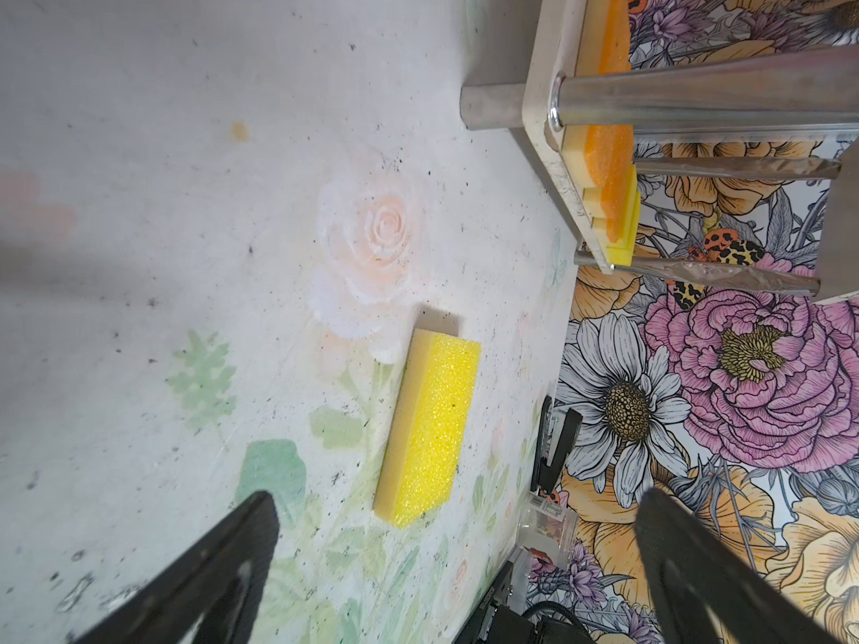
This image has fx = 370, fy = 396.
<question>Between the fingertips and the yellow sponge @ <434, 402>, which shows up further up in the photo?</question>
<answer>In the photo, the yellow sponge @ <434, 402> appears further up.</answer>
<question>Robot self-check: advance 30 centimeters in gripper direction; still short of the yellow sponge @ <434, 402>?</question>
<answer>Nope</answer>
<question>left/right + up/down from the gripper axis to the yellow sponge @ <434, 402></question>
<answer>It's 18 millimeters to the left and 74 millimeters down.</answer>
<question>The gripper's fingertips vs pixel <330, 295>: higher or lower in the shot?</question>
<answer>The gripper's fingertips are lower in the shot.</answer>
